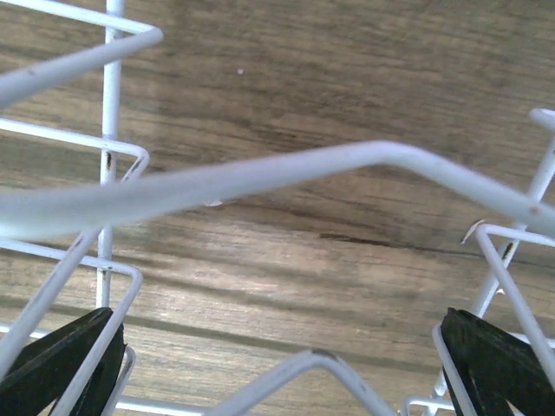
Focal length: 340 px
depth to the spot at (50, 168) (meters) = 0.11
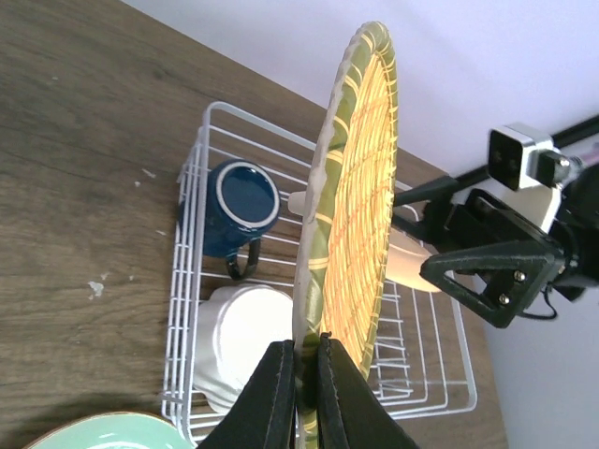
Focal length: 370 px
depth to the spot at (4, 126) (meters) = 0.34
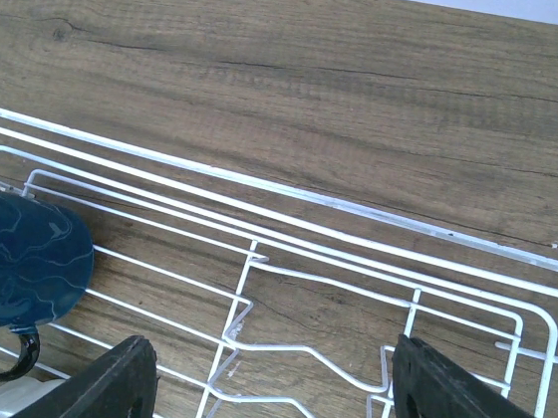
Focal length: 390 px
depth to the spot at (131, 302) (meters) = 0.29
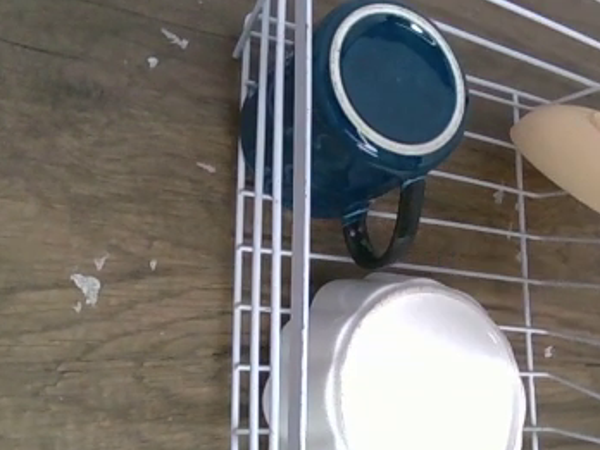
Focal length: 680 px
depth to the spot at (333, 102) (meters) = 0.28
